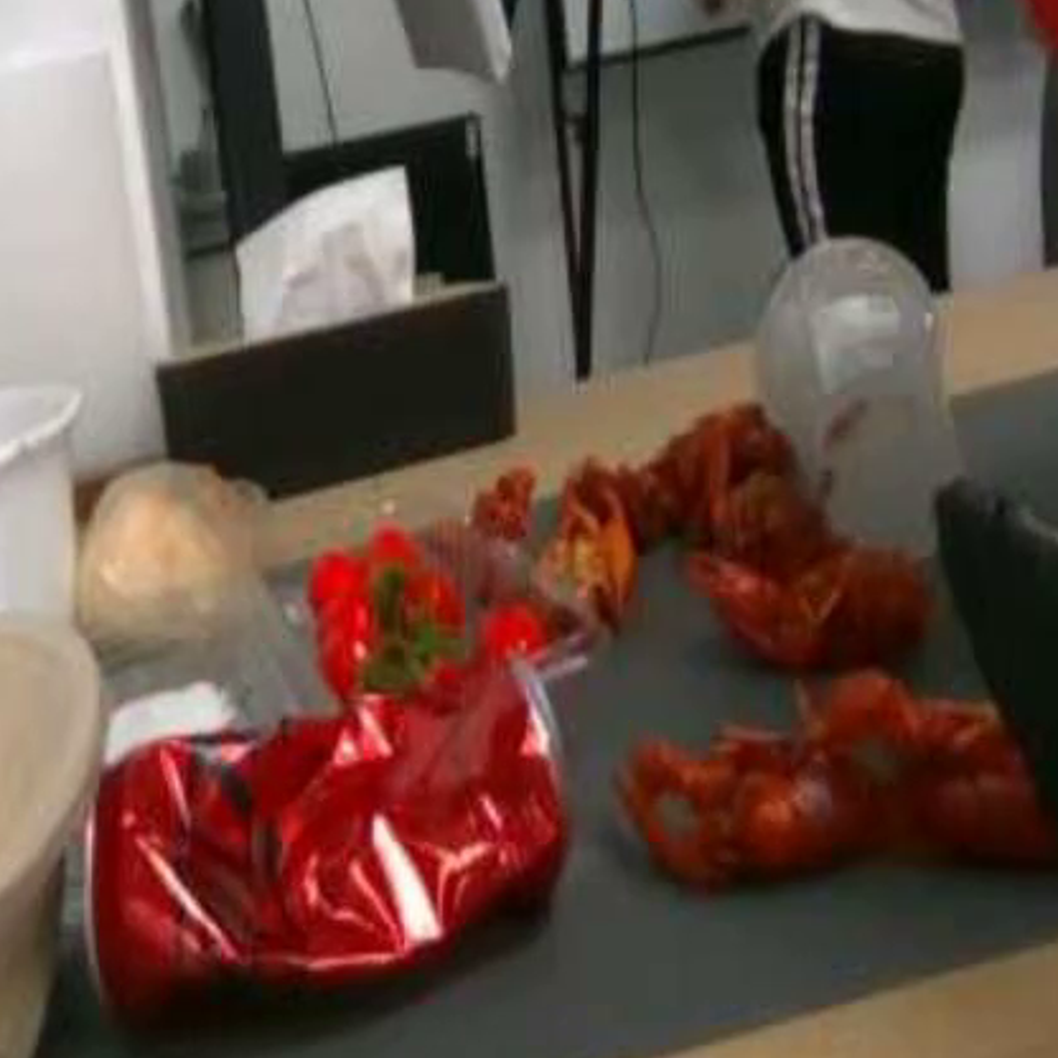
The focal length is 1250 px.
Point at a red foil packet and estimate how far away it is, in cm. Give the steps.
Location: (314, 853)
Opposite edges: (89, 902), (560, 794)
Apparent size = √((560 − 89)² + (902 − 794)²) = 483 px
True size ≈ 12.5 cm
Distance from the camera = focal length × true size ÷ apparent size = 1250 × 12.5 ÷ 483 = 32.3 cm
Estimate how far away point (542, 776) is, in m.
0.331
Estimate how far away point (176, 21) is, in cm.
266.5
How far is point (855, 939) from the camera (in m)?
0.312
